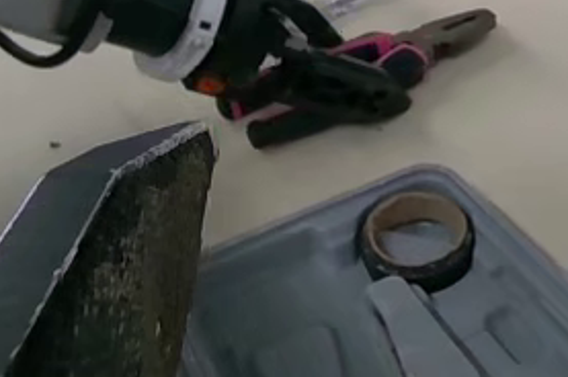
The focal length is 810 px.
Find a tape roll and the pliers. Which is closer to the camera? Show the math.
Tape roll: at (402, 210), depth: about 30.4 cm
Pliers: at (402, 58), depth: about 38.8 cm
Depths: 30.4 < 38.8
Closer to the camera: tape roll
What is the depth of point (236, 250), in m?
0.290
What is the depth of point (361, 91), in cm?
36.4
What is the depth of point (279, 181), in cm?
34.3
